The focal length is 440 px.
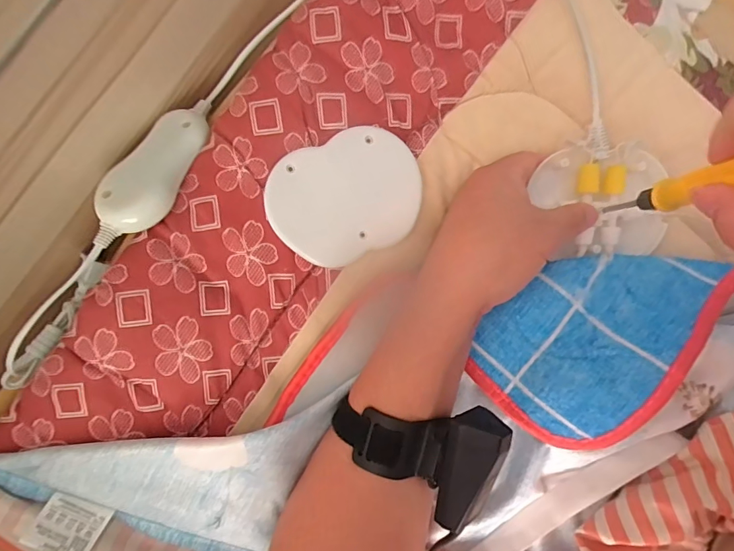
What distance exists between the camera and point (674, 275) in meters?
0.289

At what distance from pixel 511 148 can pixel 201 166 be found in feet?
0.717

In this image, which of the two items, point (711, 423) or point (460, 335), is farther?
point (711, 423)

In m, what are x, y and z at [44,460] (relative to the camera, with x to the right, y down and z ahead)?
(-0.202, 0.115, 0.273)

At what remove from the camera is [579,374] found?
11.27 inches

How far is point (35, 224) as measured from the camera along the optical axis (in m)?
0.290

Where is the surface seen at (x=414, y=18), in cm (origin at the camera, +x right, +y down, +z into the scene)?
(3.3, -17.5, 29.8)

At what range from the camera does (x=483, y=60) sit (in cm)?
30.4

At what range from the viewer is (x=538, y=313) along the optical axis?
301 millimetres

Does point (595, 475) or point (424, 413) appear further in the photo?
point (595, 475)

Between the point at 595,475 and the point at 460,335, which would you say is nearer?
the point at 460,335

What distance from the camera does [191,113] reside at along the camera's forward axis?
303 mm

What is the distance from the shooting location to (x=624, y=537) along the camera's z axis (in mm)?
280

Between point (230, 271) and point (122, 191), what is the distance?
82 millimetres

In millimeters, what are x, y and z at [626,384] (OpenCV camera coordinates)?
(165, 69, 278)

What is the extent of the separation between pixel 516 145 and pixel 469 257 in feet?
0.404

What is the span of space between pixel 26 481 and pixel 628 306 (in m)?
0.405

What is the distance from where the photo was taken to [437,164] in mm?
312

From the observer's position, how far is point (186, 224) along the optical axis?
290 millimetres

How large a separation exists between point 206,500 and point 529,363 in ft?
0.785

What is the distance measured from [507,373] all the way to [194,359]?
0.211 metres
